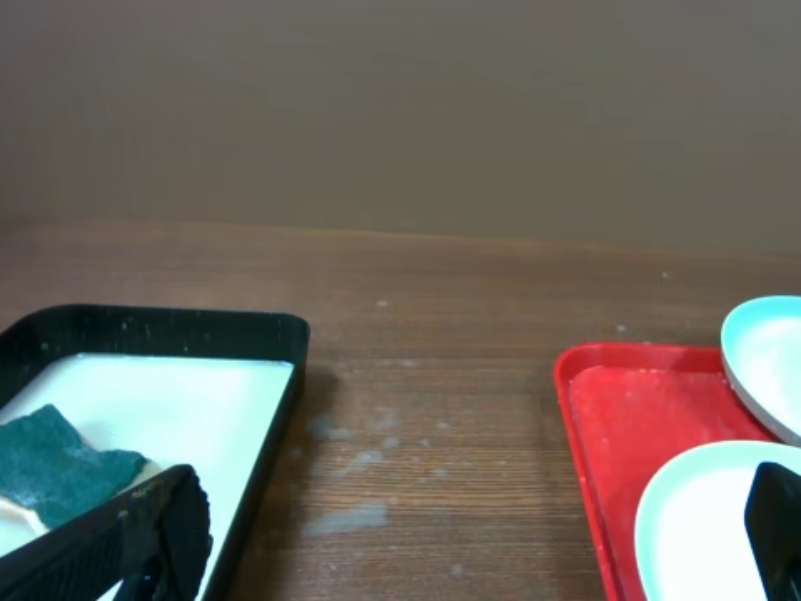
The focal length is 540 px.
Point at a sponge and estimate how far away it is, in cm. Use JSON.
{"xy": [30, 459], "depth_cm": 28.4}
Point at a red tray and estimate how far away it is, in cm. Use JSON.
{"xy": [649, 406], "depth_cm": 38.0}
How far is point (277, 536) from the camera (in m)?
0.27
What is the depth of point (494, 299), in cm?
49.7
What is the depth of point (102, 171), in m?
0.56
